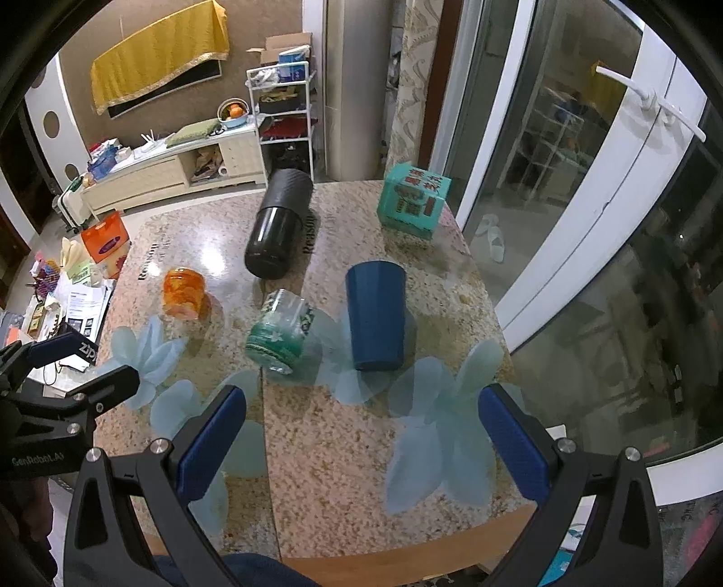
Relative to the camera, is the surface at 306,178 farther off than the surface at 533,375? Nope.
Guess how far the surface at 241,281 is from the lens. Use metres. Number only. 0.384
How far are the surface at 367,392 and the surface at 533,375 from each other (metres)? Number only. 1.135
